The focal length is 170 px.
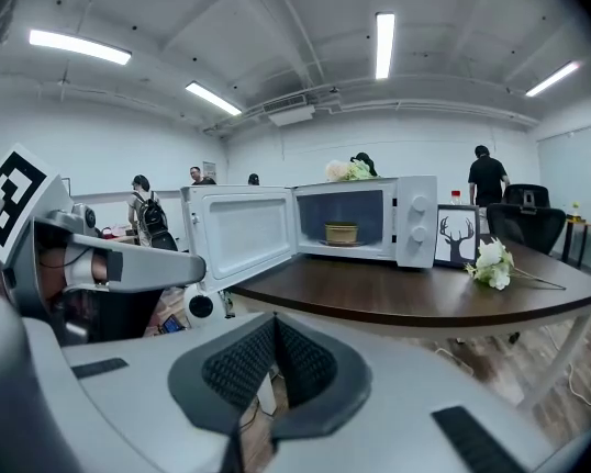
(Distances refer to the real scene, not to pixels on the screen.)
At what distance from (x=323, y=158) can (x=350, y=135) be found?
77.4 centimetres

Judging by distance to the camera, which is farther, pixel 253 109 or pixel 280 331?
pixel 253 109

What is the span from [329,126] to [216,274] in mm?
3956

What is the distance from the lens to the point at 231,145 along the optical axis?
14.065ft

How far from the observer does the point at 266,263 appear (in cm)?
48.0

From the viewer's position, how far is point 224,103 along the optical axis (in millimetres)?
2469

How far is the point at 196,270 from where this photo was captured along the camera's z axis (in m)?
0.122

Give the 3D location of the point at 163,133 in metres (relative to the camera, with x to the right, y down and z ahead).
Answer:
(-2.744, -2.188, 2.518)

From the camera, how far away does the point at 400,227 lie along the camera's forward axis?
418 millimetres

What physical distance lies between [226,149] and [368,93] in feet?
12.959

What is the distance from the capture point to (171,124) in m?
2.647

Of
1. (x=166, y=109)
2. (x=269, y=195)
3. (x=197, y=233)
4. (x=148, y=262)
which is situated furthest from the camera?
(x=166, y=109)

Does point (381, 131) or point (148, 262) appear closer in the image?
point (148, 262)

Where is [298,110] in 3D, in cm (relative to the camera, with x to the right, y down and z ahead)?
(10.0, -257.7, 291.1)

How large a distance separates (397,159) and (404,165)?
0.621 ft

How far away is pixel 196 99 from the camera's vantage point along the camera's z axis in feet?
7.779

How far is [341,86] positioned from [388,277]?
3.413m

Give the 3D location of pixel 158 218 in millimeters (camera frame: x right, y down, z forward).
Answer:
(-1518, -192, 1501)

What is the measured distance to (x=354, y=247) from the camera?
53.9 cm

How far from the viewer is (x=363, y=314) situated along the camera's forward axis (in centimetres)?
28.8

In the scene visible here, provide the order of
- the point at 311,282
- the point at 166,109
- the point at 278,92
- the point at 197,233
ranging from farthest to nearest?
the point at 278,92 → the point at 166,109 → the point at 311,282 → the point at 197,233

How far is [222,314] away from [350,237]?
1.158 m
